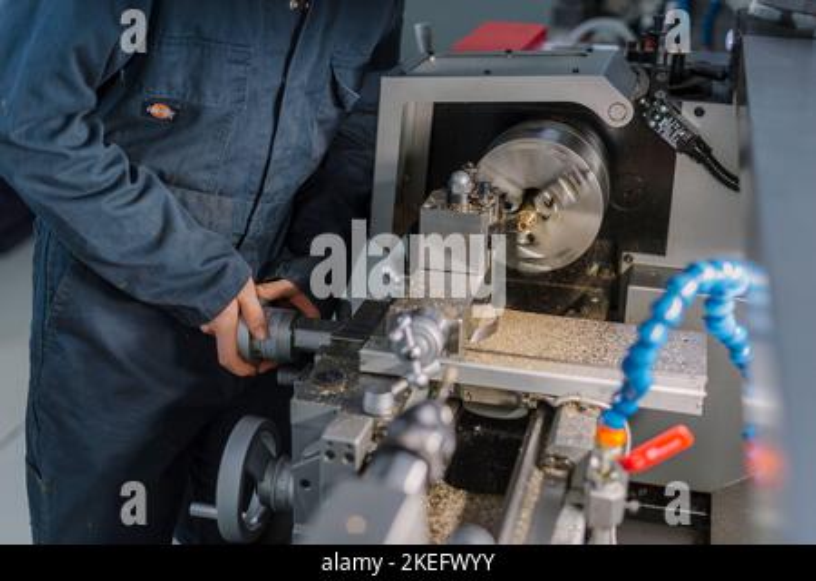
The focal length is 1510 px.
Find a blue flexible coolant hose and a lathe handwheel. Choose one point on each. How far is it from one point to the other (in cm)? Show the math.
Blue flexible coolant hose: at (671, 318), depth ≈ 118.5 cm
Lathe handwheel: at (245, 480), depth ≈ 150.1 cm
Difference in the image plane ≈ 40.4 cm
Depth difference = 150.1 − 118.5 = 31.6 cm
Distance = √(difference in the image plane² + depth difference²) = √(40.4² + 31.6²) = 51.3 cm
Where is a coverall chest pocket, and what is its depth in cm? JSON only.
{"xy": [184, 109], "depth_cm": 165.0}
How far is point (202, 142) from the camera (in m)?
1.672
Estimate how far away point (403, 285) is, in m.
1.485
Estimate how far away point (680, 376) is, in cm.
138.3
